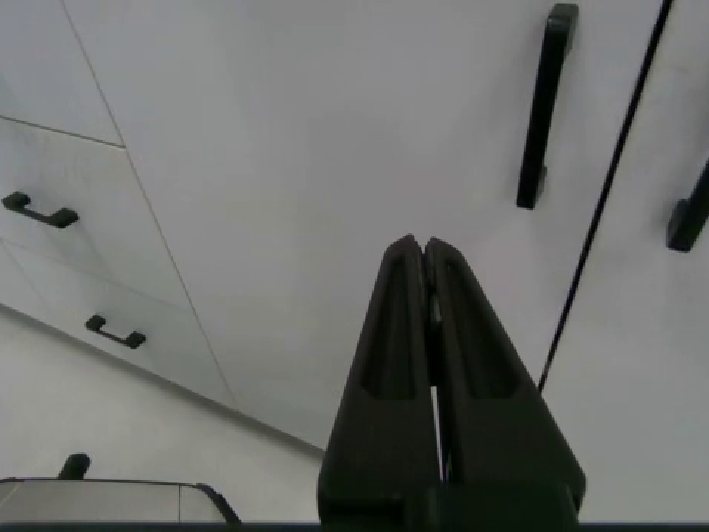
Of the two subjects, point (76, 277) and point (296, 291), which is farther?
point (76, 277)

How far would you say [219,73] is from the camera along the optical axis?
321mm

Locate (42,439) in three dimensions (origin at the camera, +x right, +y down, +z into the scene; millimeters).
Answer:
(-508, 284, 822)

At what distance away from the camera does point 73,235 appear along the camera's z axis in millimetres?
591

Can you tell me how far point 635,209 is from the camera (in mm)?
248

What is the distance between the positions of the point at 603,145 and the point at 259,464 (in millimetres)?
684

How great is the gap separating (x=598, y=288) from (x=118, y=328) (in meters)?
0.66

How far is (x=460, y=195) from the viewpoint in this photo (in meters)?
0.29

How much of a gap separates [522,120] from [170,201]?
322 mm

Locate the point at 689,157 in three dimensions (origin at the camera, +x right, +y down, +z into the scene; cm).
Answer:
(16.1, -5.2, 21.9)

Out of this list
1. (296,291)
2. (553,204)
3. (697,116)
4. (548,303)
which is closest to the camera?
(697,116)

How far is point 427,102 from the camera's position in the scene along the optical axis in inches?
10.42

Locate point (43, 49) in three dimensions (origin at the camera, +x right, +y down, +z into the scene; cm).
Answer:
(-24.2, -16.9, 39.3)

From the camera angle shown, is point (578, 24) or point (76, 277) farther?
point (76, 277)

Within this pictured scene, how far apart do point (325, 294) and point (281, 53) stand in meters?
0.21

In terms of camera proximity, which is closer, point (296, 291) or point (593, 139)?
point (593, 139)

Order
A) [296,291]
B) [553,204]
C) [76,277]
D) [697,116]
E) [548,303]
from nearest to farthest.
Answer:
[697,116], [553,204], [548,303], [296,291], [76,277]

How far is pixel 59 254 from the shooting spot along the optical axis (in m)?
0.65

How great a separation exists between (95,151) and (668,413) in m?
0.52

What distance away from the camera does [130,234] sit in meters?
0.52

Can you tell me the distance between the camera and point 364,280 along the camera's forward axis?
394 millimetres

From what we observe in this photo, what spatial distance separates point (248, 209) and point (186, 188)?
0.06m

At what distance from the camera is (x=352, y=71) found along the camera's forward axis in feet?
0.90
